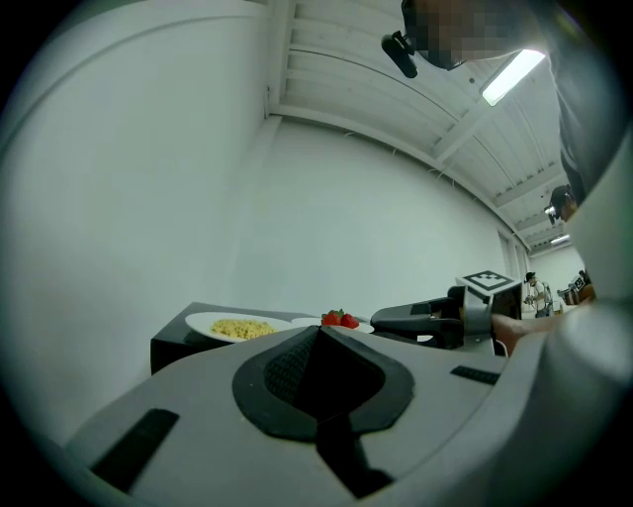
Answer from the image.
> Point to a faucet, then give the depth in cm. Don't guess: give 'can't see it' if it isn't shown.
can't see it
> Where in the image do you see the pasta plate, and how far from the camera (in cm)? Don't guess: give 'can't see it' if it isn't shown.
(238, 326), 14.9cm
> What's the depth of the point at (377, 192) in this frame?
~122.0cm
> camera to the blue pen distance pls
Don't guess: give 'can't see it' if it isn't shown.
can't see it
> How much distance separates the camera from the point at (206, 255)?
~71.6cm
